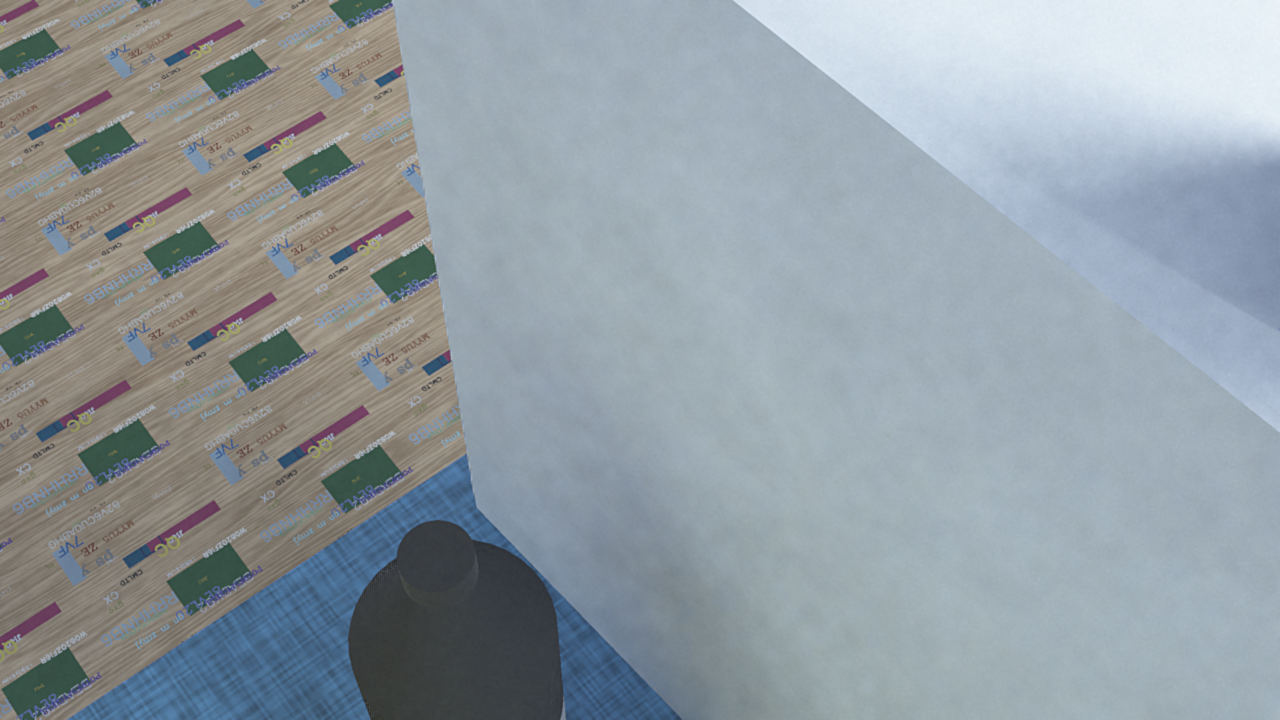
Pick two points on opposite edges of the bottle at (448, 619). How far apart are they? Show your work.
Real span ≈ 8.5 cm
Opposite edges: (351, 619), (556, 619)
Span in the image = 556 − 351 = 205 px
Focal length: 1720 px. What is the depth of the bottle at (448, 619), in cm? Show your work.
Depth = focal length × real span / span in the image = 1720 × 8.5 / 205 = 71.3 cm
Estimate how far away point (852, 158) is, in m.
0.466
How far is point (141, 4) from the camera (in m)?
2.199
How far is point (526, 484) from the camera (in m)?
0.900
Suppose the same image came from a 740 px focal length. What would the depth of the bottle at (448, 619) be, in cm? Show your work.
Depth = focal length × real span / span in the image = 740 × 8.5 / 205 = 30.7 cm
